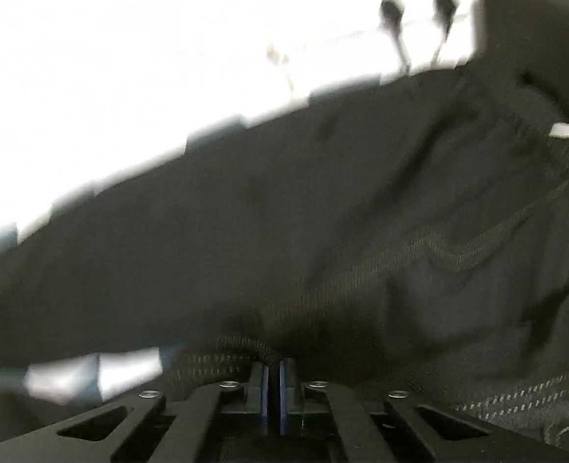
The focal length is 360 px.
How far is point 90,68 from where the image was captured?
1.414ft

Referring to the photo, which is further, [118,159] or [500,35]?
[118,159]

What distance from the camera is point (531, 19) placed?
0.306 metres

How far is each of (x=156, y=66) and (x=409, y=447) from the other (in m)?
0.529

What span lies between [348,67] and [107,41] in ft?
1.121

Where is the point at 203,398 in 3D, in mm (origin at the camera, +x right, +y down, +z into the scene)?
(-20, 41, 81)

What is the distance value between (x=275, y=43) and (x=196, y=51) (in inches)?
4.28

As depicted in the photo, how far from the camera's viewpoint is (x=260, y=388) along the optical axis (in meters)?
0.096

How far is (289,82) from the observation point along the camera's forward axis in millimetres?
492

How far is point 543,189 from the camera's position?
0.774ft

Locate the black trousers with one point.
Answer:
[339,231]

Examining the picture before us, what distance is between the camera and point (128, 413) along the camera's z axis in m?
0.073

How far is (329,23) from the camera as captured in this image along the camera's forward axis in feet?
1.456

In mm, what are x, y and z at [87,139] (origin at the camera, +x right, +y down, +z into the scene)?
(-299, -150, 490)

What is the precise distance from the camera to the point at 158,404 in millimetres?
78

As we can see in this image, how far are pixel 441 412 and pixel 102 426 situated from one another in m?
0.080
